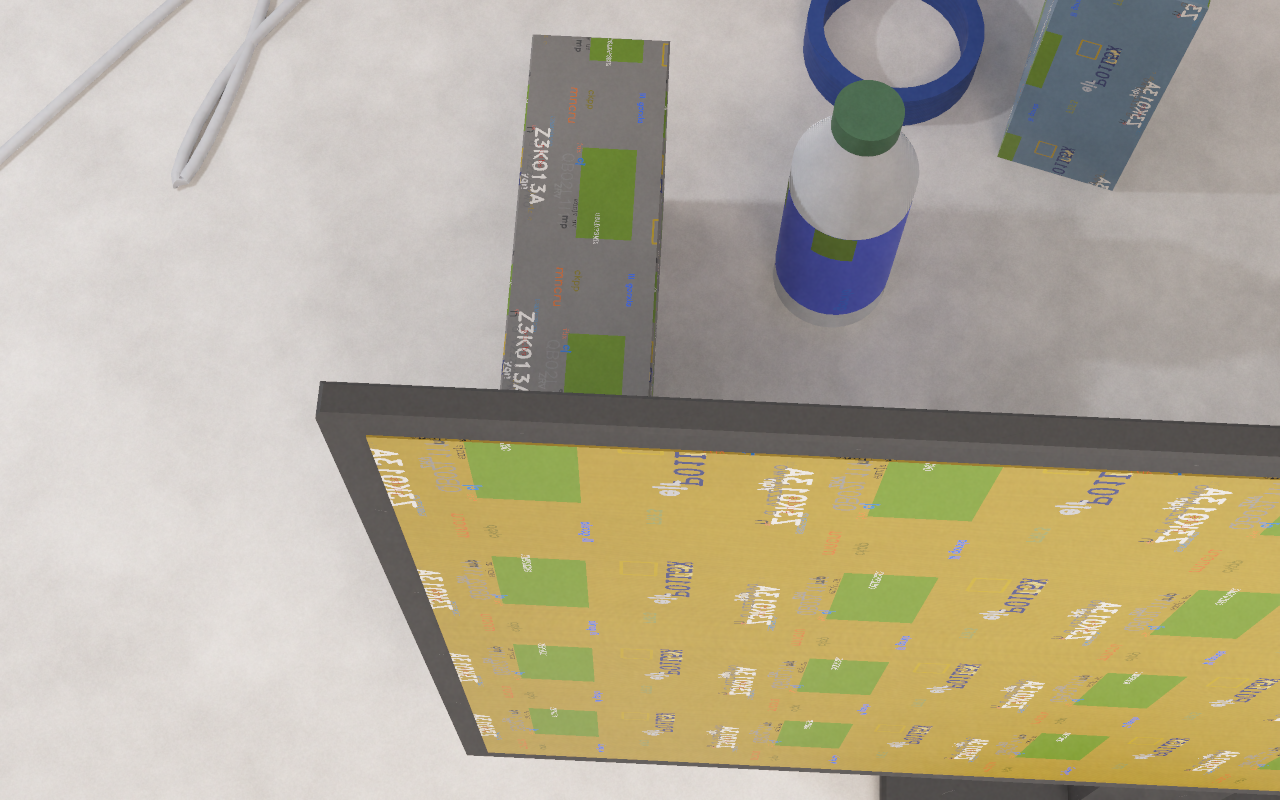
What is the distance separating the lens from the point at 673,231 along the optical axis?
88.5 cm

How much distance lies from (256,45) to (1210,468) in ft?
2.268

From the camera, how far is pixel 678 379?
0.854 m

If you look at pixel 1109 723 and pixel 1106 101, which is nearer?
pixel 1109 723

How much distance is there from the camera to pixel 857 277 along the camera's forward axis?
0.815 m

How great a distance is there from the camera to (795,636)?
1.565ft

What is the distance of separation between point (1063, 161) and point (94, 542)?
0.516m

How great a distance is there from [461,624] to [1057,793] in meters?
0.387

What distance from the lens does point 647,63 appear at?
752 mm

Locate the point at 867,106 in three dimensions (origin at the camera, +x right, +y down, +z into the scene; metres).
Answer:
(0.096, -0.124, 0.731)

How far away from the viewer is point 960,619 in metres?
0.453

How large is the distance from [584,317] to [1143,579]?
0.334 m

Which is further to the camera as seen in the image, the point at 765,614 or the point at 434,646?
the point at 434,646

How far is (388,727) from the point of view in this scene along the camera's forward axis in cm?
78.8

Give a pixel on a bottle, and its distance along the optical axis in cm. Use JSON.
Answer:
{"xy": [846, 207], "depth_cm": 75.9}

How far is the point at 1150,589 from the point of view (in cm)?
42.0

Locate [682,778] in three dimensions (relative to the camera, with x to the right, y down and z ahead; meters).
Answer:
(0.019, 0.171, 0.780)

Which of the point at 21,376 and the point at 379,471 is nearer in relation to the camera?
the point at 379,471
